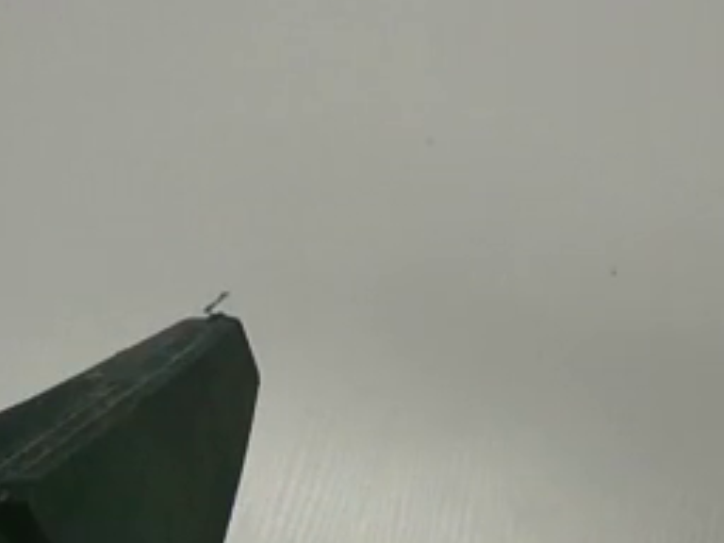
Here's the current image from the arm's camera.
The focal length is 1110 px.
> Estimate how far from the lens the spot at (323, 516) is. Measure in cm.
It's about 48.6 centimeters away.
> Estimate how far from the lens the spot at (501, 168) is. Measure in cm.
It's about 54.1 centimeters away.
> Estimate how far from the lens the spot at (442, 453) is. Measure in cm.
It's about 49.4 centimeters away.
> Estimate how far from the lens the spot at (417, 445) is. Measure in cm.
It's about 49.5 centimeters away.
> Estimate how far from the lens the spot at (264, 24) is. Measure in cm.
It's about 56.9 centimeters away.
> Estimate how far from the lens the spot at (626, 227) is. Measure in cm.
It's about 52.9 centimeters away.
